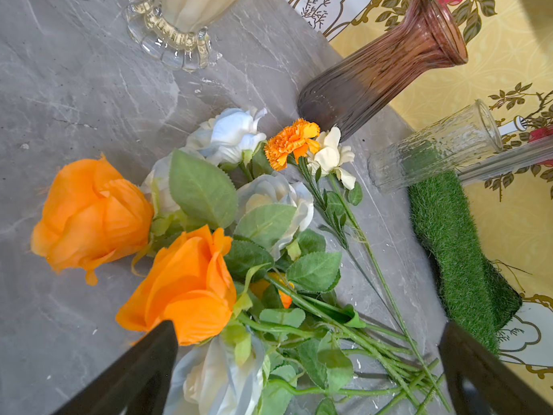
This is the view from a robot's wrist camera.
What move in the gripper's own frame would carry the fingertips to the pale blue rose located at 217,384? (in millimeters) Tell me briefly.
Move 53 millimetres left, 87 millimetres down and 32 millimetres forward.

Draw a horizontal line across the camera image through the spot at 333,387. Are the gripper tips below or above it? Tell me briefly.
The gripper tips appear above the spot at 333,387 in the camera image.

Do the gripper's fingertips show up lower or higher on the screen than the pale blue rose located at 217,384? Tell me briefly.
The gripper's fingertips are higher in the image.

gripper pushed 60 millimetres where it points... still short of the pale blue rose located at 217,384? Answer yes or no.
no

